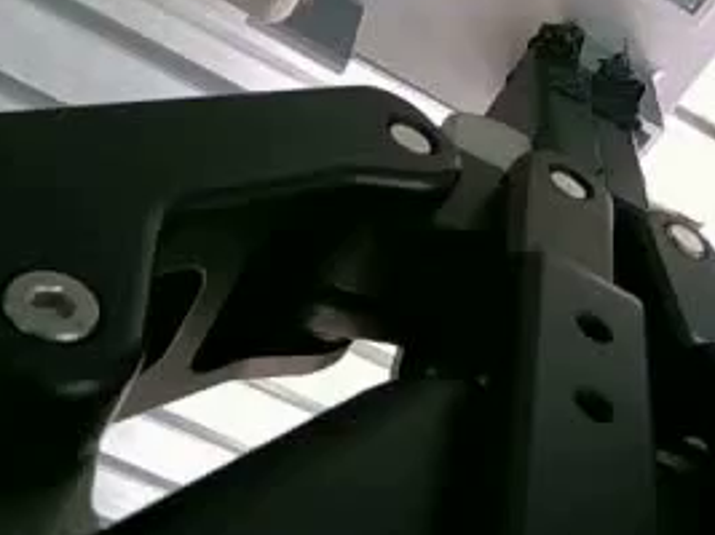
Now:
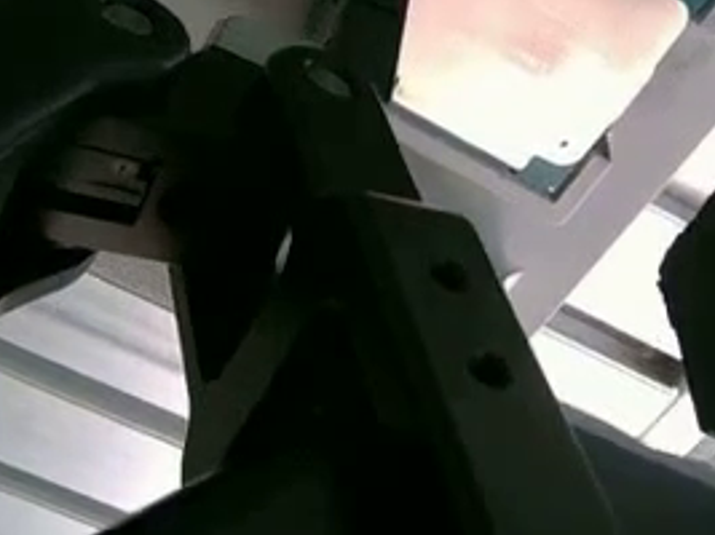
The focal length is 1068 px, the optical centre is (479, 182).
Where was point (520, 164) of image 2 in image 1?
out of view
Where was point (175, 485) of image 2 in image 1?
hidden
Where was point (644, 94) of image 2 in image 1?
out of view
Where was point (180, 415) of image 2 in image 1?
hidden
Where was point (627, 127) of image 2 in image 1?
out of view
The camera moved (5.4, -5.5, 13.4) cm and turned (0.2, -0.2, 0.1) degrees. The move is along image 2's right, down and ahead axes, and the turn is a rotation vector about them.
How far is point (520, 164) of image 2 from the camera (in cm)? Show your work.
Match in image 1: out of view, so can't triangulate
Estimated depth ≈ 19.6 cm
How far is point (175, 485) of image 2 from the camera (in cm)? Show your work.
Match in image 1: hidden, so can't triangulate
Estimated depth ≈ 27.0 cm
